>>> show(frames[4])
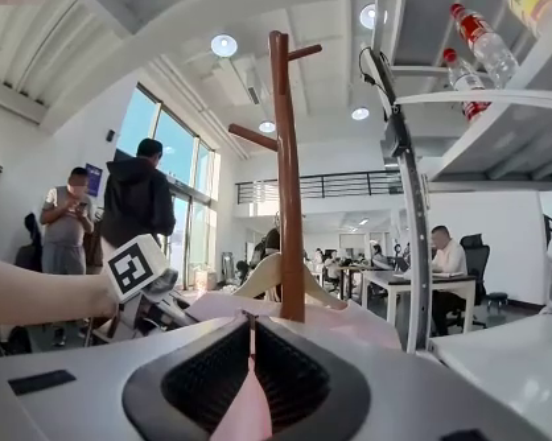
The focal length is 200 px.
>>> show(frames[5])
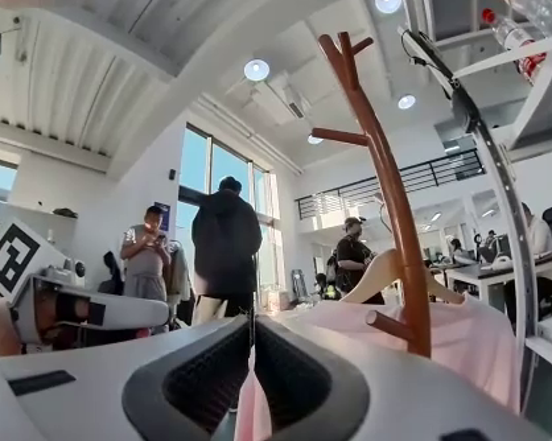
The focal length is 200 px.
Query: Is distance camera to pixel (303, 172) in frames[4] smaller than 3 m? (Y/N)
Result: N.
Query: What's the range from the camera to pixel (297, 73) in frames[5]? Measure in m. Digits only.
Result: 3.71
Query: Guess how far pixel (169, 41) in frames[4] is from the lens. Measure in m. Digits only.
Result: 0.96
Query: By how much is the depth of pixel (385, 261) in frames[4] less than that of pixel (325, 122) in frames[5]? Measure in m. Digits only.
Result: 1.78
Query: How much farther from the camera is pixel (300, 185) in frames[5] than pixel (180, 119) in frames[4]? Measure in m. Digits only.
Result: 2.59
